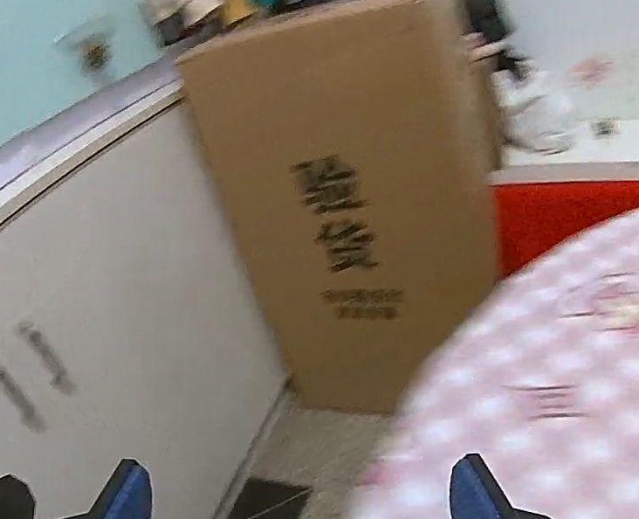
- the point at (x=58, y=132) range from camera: 78.0 centimeters.
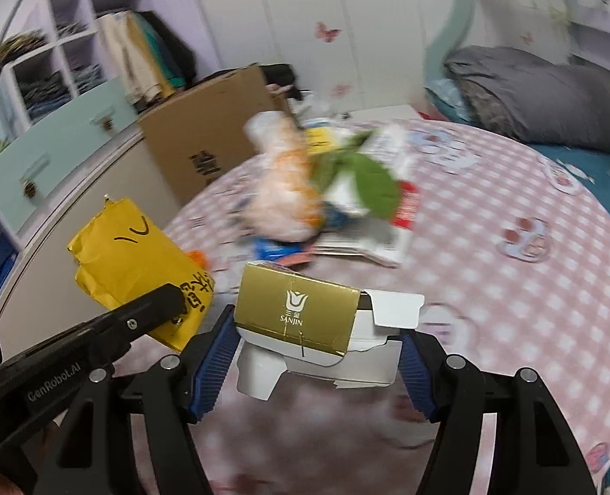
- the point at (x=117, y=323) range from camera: 9.6 centimeters.
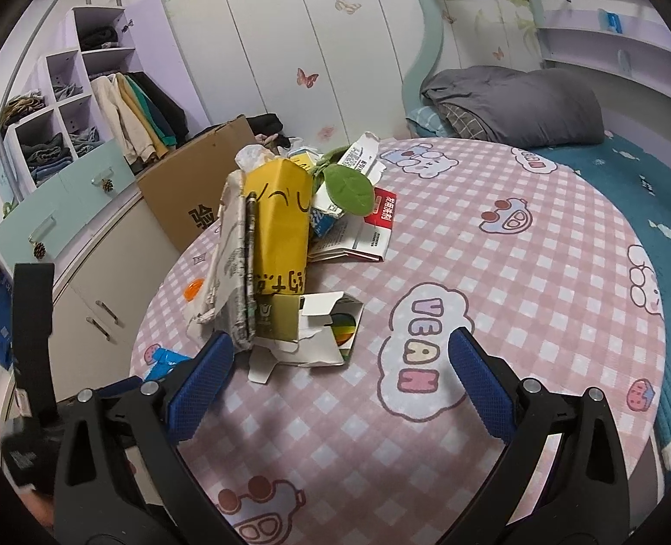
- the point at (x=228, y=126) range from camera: 77.7 centimeters.
